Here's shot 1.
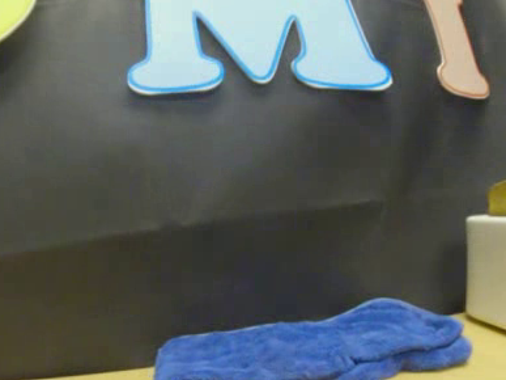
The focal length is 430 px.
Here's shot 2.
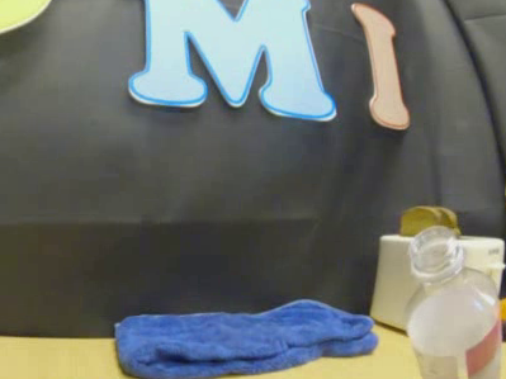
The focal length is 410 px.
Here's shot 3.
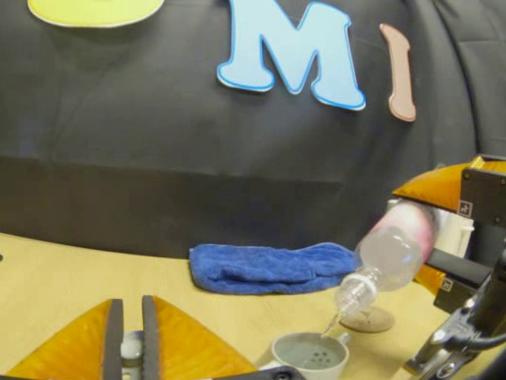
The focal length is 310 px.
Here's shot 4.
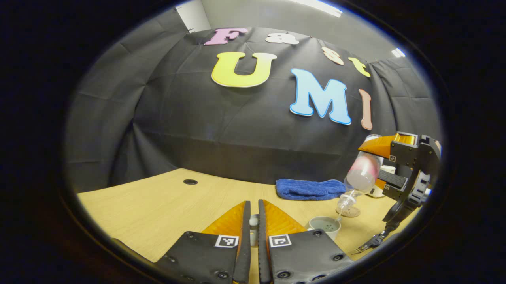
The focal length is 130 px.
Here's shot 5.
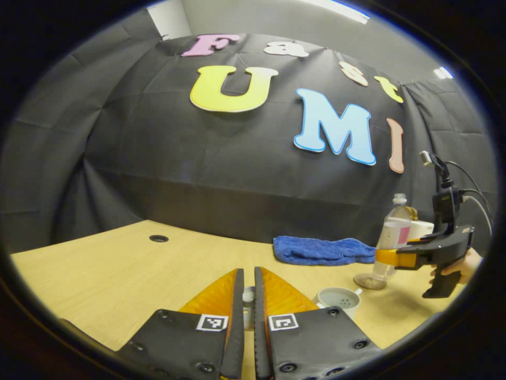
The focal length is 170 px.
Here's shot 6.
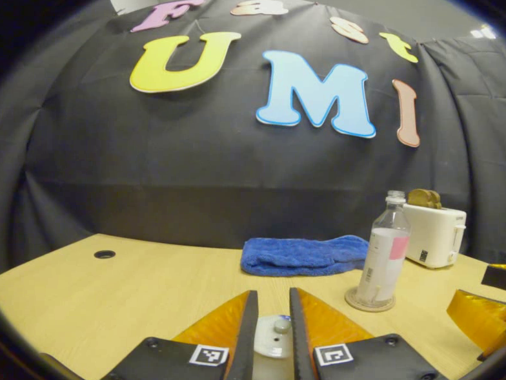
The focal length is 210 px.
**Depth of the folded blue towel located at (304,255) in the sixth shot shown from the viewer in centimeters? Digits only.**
43.9

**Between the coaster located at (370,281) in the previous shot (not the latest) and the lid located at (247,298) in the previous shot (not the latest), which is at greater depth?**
coaster

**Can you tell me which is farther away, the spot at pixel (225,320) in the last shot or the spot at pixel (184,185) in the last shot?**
spot at pixel (184,185) in the last shot

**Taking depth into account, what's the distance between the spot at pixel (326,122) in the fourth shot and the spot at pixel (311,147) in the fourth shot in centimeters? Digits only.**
17.4

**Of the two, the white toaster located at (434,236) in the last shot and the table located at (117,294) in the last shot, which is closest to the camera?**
table

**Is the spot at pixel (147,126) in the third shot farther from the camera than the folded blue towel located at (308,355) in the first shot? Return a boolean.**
true

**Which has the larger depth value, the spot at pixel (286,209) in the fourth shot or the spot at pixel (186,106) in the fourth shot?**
spot at pixel (186,106) in the fourth shot

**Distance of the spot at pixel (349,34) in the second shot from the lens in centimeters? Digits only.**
82.3

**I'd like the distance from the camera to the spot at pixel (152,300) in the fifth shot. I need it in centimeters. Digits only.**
16.3

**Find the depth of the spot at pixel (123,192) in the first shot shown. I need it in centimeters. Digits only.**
50.3

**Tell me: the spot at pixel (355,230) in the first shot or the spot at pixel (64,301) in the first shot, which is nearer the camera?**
spot at pixel (64,301) in the first shot

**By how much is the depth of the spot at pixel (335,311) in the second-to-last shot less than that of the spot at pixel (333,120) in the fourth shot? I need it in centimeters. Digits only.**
50.2

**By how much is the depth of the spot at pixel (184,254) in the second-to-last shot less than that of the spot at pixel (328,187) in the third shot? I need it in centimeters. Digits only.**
32.1

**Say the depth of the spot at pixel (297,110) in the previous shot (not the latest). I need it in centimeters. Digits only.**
58.6

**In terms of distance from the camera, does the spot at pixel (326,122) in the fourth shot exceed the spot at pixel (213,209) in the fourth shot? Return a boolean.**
true

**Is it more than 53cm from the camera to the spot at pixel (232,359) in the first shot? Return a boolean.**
false

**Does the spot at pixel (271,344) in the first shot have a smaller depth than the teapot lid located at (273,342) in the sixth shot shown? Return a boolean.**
false

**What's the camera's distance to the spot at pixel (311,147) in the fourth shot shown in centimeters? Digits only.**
56.6

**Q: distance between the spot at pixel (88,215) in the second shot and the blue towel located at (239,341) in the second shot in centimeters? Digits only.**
28.6

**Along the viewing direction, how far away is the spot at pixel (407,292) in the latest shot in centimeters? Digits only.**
26.4

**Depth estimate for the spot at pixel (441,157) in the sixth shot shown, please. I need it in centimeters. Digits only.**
59.4

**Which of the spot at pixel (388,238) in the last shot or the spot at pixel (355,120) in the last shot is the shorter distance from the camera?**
spot at pixel (388,238) in the last shot

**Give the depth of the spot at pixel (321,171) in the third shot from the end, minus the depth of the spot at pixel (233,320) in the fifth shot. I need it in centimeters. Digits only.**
51.3

